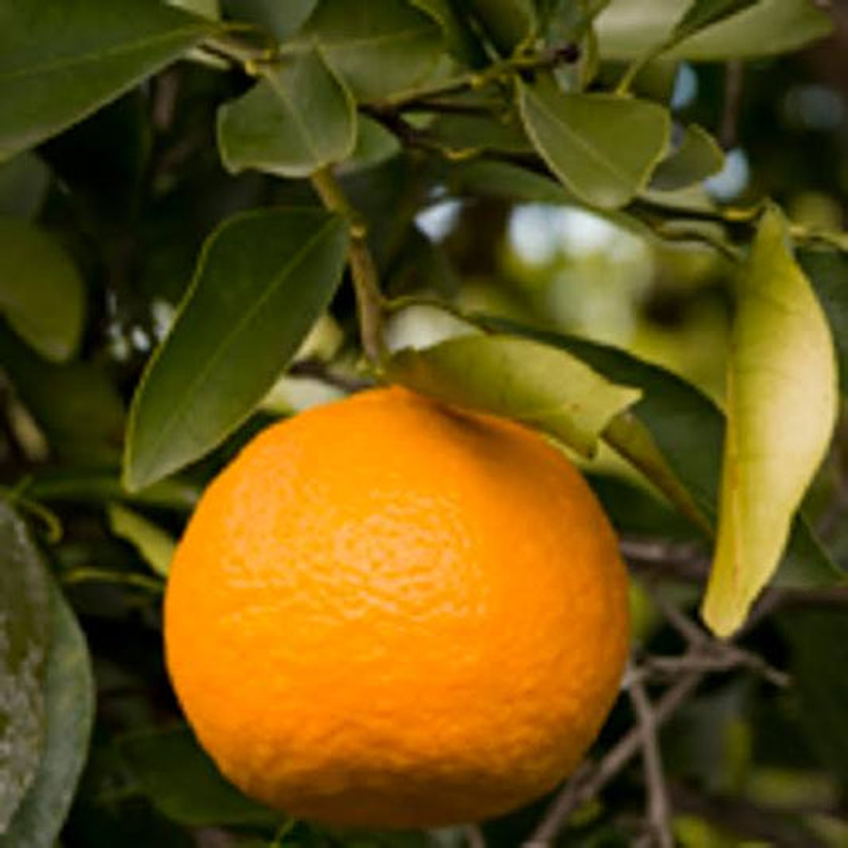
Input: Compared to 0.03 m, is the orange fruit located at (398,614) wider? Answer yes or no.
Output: yes
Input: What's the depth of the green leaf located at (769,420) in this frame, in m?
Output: 0.412 m
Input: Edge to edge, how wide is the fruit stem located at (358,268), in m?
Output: 0.004 m
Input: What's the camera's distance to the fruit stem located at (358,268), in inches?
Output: 18.3 in
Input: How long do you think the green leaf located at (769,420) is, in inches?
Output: 2.5 in
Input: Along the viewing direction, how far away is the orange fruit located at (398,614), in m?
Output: 0.422 m
